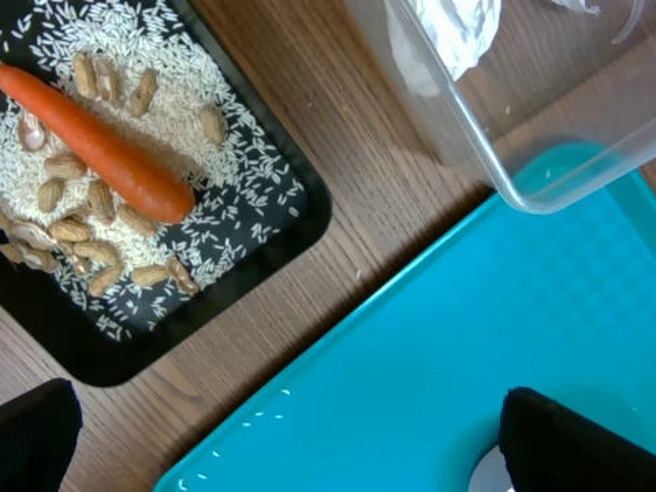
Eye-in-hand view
Operator: Camera distance of pixel 323,93?
Options: 27.0 cm | 55.6 cm | 13.1 cm
Robot: 27.0 cm
Operator: What's the distance to pixel 547,412 from the camera position?
Options: 8.4 cm | 4.0 cm
Robot: 8.4 cm
Operator: How far back from the lens is pixel 636,26?
Options: 11.0 cm | 28.7 cm | 17.8 cm | 46.2 cm
Robot: 28.7 cm
Operator: Please tell me the depth of pixel 227,450 as seen from the camera.
Options: 21.1 cm | 9.3 cm | 14.0 cm | 31.8 cm
Robot: 31.8 cm
Operator: Need depth of pixel 412,343 from the camera.
Options: 8.0 cm | 15.9 cm | 31.6 cm
Robot: 31.6 cm
Operator: Give the 3D distance separating pixel 227,450 and pixel 636,26.
Options: 85.7 cm | 57.6 cm | 38.7 cm
Robot: 38.7 cm
Operator: Give the depth of pixel 164,245 relative to the camera.
Options: 56.6 cm | 13.4 cm | 27.5 cm | 116.4 cm
Robot: 27.5 cm
